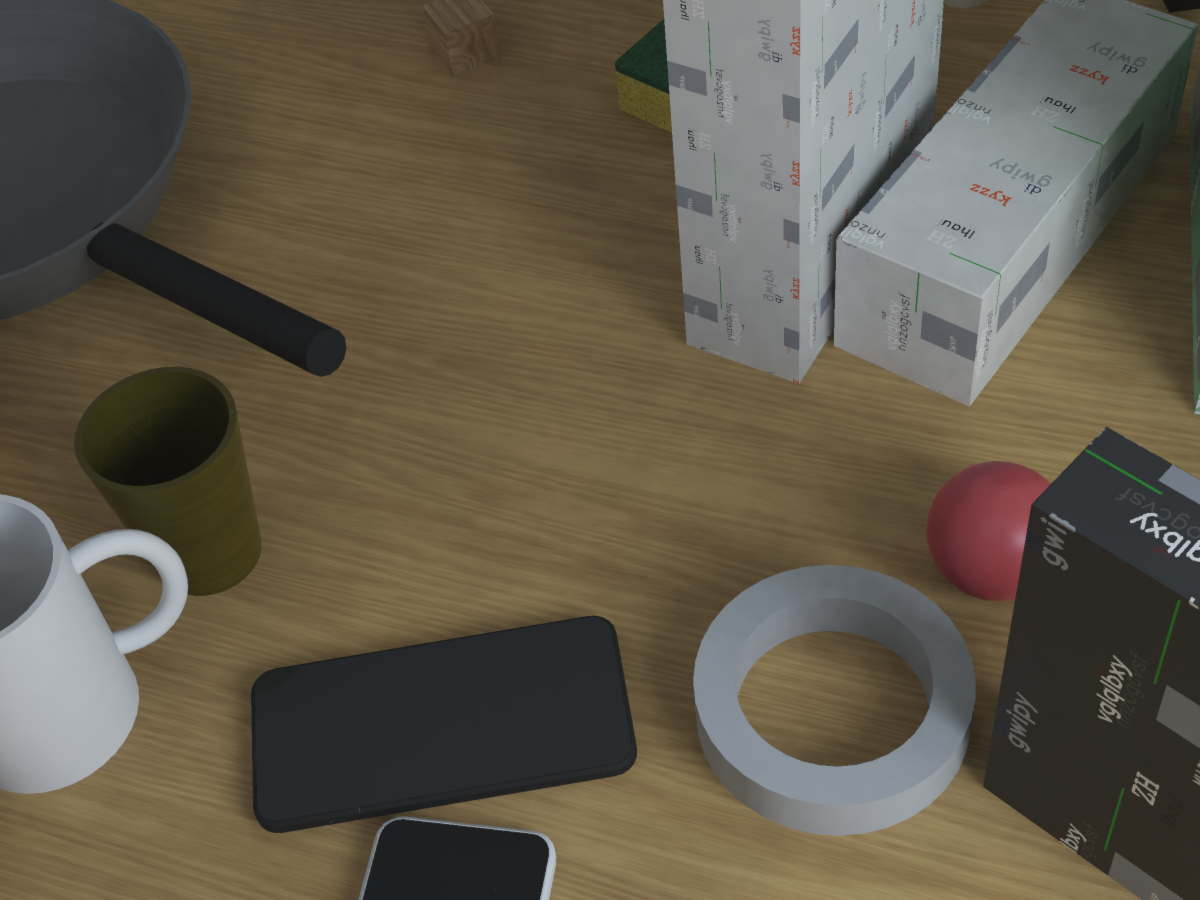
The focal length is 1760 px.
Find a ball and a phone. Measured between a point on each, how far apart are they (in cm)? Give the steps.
Ball: at (983, 527), depth ≈ 68.7 cm
Phone: at (439, 724), depth ≈ 70.1 cm
Offset in the image plane ≈ 22.7 cm
Depth offset = 70.1 - 68.7 = 1.4 cm
Distance = √(offset in the image plane² + depth offset²) = √(22.7² + 1.4²) = 22.7 cm
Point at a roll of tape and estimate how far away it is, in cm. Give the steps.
Pixel: (834, 787)
Opposite edges: (696, 711), (975, 688)
Apparent size = √((975 - 696)² + (711 - 688)²) = 280 px
True size ≈ 10.7 cm
Depth = focal length · true size / apparent size = 1760 · 10.7 / 280 = 67.3 cm
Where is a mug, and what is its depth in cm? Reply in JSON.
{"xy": [68, 649], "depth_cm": 66.4}
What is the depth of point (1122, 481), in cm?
53.7
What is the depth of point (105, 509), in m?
0.80
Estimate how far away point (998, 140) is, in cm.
79.7
